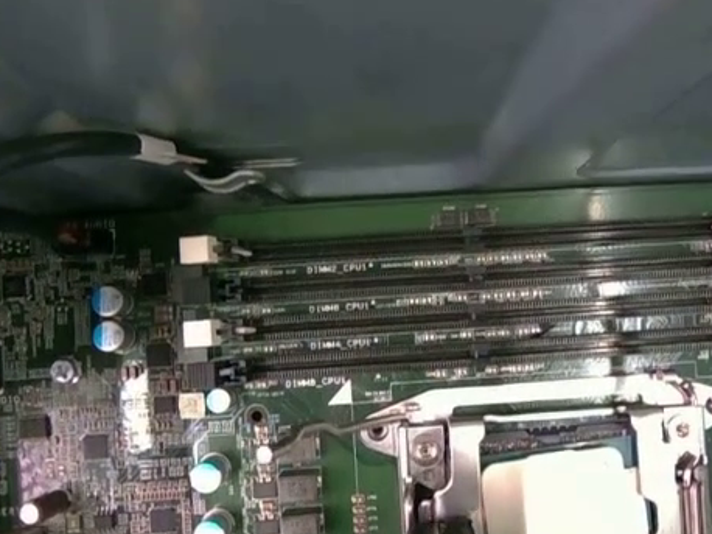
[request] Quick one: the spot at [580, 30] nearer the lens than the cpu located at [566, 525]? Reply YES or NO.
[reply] YES
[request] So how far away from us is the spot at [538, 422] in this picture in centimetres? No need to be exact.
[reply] 16 cm
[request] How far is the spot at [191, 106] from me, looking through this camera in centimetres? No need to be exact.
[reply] 12 cm
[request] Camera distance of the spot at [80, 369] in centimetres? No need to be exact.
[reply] 17 cm
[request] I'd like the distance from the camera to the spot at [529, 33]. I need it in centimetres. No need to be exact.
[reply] 9 cm
